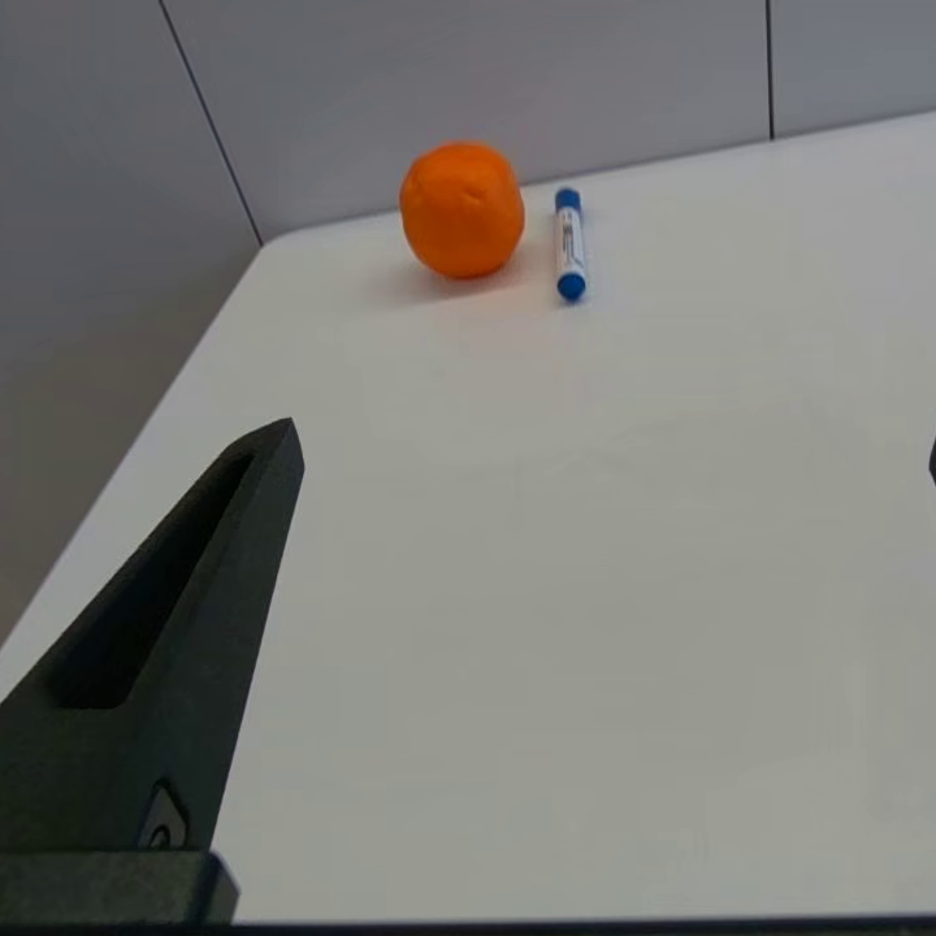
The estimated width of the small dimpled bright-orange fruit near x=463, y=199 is seven centimetres.
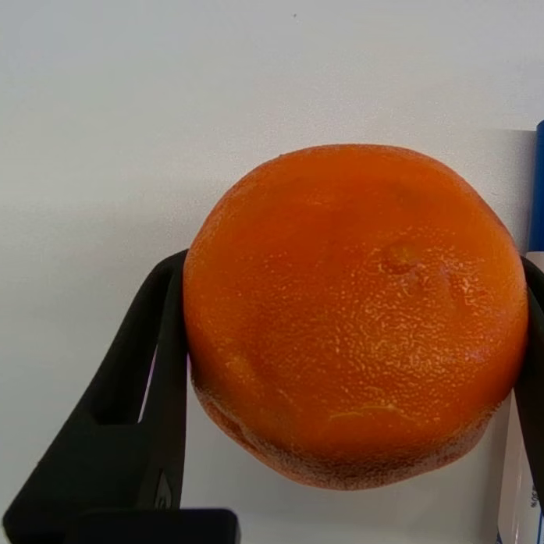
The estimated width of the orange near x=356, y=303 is six centimetres.
